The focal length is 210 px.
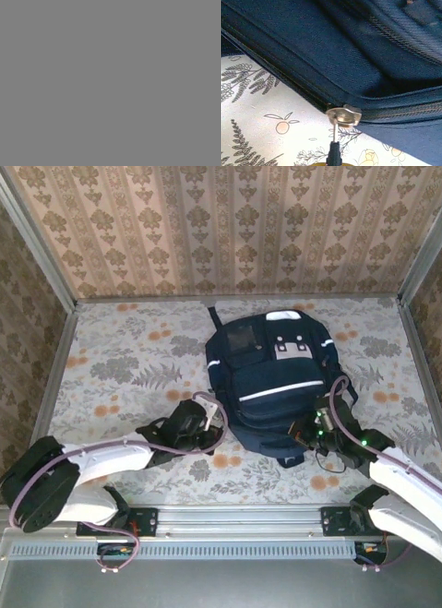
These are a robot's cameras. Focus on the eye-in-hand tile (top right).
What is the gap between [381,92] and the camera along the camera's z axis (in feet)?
0.378

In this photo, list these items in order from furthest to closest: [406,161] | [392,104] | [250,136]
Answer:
1. [406,161]
2. [250,136]
3. [392,104]

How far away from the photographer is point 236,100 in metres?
0.129

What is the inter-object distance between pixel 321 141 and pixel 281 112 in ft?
0.109

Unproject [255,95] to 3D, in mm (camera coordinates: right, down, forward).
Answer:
(-49, 8, 134)

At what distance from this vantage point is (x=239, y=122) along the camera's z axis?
0.126 meters

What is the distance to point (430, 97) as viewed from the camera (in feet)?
0.341

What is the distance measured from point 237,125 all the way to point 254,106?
1.5cm

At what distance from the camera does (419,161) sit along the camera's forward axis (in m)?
0.163

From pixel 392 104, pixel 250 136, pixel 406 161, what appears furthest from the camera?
pixel 406 161

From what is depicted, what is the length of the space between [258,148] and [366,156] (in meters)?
0.074

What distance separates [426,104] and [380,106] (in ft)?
0.071

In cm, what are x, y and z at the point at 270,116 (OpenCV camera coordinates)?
(-3.9, 2.1, 13.3)

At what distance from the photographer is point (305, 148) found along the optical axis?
0.135 metres

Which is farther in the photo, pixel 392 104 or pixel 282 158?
pixel 282 158

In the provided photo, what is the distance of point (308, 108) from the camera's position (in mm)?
144

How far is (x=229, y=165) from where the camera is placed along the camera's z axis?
117 millimetres

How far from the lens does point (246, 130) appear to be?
126 millimetres

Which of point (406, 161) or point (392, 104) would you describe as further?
point (406, 161)

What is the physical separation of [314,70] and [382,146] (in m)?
0.089

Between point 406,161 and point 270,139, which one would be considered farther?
point 406,161

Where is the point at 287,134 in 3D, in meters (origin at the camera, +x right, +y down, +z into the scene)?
(-0.029, 0.033, 0.134)
